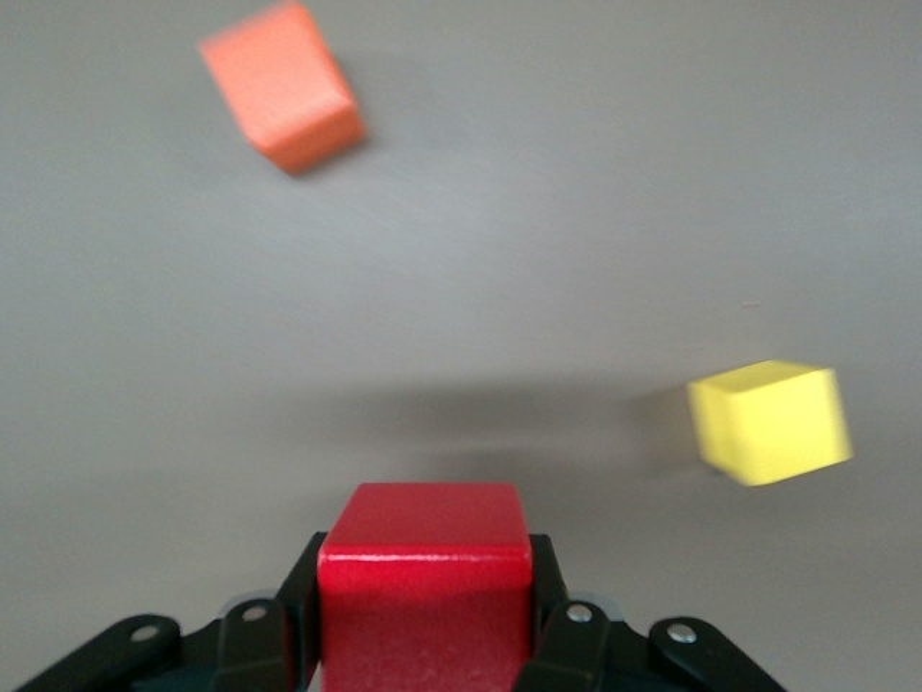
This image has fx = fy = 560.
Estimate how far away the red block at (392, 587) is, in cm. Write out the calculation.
Real size: about 4.9 cm
Edge pixels: (317, 587), (530, 587)
Size in pixels = 530 - 317 = 213 px
Depth = focal length * real size / size in pixels = 560 * 4.9 / 213 = 12.9 cm
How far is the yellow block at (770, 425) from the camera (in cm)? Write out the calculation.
Real size: about 6.3 cm
Edge pixels: (756, 363), (783, 480)
Size in pixels = sqrt((783 - 756)^2 + (480 - 363)^2) = 120 px
Depth = focal length * real size / size in pixels = 560 * 6.3 / 120 = 29.4 cm
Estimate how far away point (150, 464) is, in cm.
30.2
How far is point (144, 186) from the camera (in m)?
0.29
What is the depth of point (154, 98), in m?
0.28
